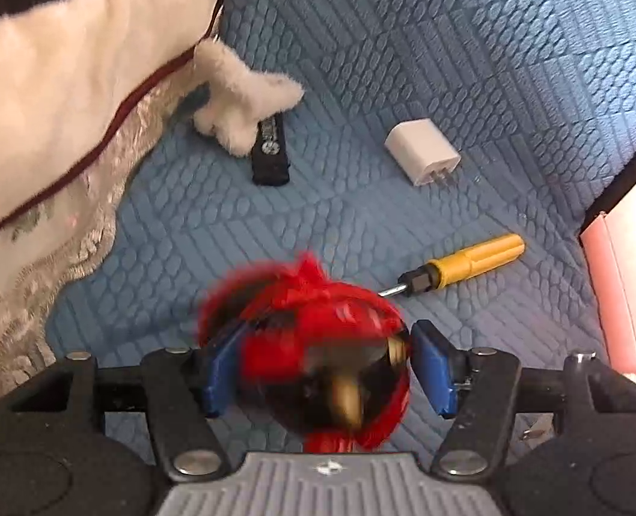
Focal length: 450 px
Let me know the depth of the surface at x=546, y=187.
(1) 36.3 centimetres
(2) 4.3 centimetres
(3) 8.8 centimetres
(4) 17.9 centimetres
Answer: 1
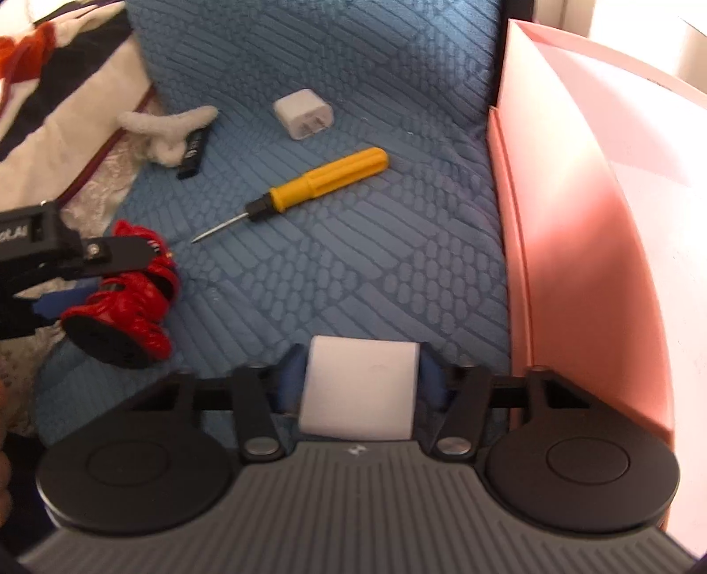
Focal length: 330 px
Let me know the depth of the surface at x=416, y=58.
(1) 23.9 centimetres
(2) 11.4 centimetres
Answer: 1
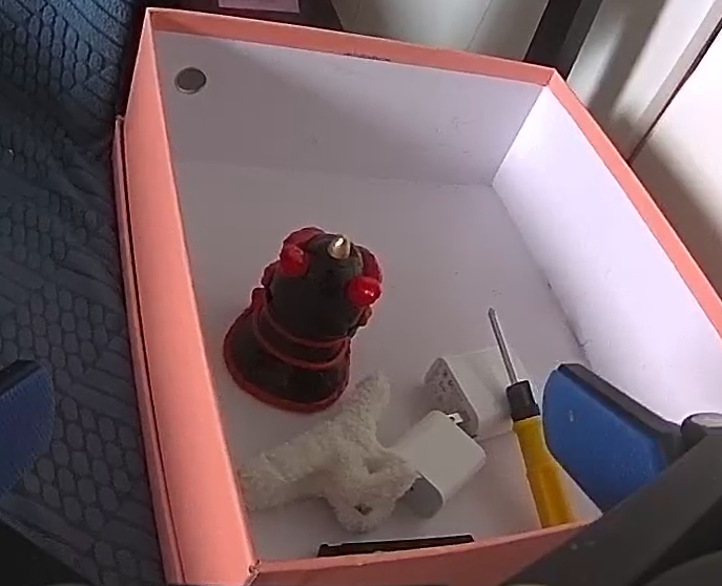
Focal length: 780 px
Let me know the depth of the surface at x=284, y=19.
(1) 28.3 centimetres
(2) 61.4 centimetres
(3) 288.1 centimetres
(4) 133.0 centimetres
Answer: 4
